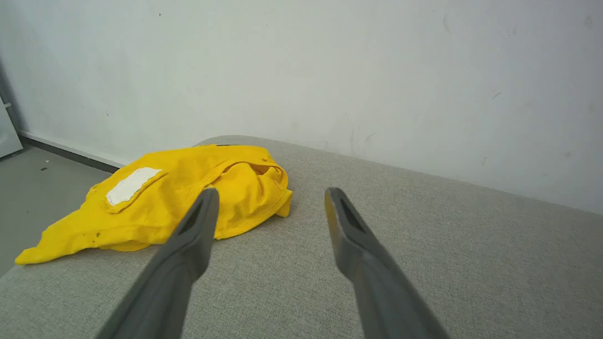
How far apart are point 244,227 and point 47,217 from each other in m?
0.905

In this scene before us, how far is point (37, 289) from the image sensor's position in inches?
9.65

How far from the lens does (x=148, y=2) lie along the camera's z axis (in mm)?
621

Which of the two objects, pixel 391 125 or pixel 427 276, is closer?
pixel 427 276

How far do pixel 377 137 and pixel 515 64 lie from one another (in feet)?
0.867

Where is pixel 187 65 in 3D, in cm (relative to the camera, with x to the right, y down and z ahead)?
(-29.6, -27.0, 67.7)

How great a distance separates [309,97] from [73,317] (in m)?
0.535

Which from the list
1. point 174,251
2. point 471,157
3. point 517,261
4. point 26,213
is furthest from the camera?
point 26,213

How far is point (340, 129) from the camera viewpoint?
63.1cm

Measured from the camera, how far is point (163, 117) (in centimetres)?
79.2

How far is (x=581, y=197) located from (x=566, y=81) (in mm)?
232

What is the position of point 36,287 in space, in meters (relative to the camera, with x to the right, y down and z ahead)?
(-0.258, 0.117, 0.246)

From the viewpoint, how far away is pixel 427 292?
0.839ft

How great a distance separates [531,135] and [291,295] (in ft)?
1.735

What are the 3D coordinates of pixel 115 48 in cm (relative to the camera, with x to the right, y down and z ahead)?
(-53.0, -34.5, 72.3)

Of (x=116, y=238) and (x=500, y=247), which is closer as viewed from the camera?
(x=116, y=238)

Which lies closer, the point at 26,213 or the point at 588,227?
the point at 588,227

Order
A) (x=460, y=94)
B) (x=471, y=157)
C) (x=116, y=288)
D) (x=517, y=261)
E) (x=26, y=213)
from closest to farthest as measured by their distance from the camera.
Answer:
(x=116, y=288), (x=517, y=261), (x=460, y=94), (x=471, y=157), (x=26, y=213)

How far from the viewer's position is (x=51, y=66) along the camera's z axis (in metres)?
0.844

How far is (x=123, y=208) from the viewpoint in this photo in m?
0.282

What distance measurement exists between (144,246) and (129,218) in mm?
35

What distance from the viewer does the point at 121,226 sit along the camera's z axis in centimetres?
26.4

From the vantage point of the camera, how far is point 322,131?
64.9 cm
